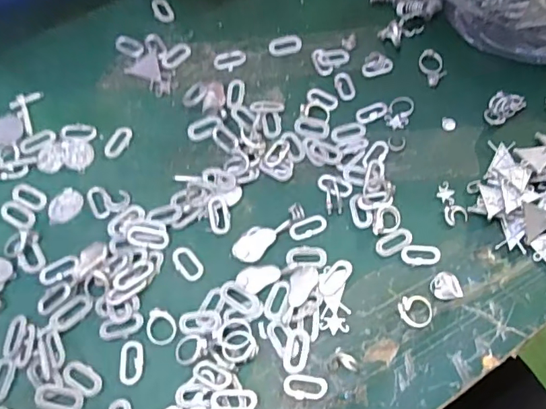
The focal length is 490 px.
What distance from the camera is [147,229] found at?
36.5cm

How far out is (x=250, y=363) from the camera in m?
0.314

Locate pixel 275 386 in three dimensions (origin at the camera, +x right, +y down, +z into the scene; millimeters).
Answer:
(3, 113, 305)

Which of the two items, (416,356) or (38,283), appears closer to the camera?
(416,356)

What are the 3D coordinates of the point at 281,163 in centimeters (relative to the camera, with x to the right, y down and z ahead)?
(0.8, -3.0, 37.5)

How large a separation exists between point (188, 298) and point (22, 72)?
0.817 feet

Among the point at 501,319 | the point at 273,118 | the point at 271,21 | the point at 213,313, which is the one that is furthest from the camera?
the point at 271,21

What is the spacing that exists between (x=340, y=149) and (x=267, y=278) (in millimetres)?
113

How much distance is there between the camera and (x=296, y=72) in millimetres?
418

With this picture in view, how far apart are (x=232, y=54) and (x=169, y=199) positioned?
0.137m

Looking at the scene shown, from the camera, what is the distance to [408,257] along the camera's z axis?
0.327 m

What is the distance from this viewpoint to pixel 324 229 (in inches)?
13.66

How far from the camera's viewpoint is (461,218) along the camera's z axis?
333 mm

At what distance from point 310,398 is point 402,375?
0.191 feet

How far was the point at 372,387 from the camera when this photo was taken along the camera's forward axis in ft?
0.965

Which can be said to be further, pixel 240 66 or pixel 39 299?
pixel 240 66

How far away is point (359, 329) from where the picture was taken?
0.312 metres

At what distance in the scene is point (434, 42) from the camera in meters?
0.408

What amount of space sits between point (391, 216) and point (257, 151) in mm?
111

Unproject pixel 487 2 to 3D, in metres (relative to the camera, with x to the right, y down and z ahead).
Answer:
(0.163, -0.155, 0.362)

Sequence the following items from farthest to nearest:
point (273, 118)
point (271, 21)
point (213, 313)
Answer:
point (271, 21)
point (273, 118)
point (213, 313)

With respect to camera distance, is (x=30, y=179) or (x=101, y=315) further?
(x=30, y=179)

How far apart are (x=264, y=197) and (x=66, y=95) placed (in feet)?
0.610
